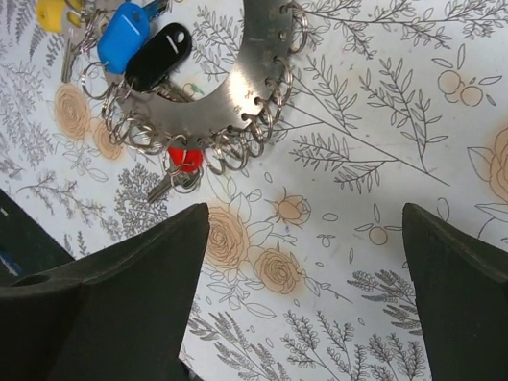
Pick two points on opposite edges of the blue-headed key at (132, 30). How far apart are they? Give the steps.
Real size ≈ 2.3 cm
Edge pixels: (112, 18), (146, 39)
Size in pixels = √((146 - 112)² + (39 - 18)²) = 40 px
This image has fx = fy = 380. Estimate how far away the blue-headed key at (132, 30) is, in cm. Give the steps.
Depth = focal length · real size / size in pixels = 380 · 2.3 / 40 = 21.8 cm
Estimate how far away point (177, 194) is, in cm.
23.4
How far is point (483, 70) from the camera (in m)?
0.148
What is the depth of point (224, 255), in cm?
22.7
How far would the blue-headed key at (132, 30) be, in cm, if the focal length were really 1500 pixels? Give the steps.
Depth = focal length · real size / size in pixels = 1500 · 2.3 / 40 = 86.2 cm
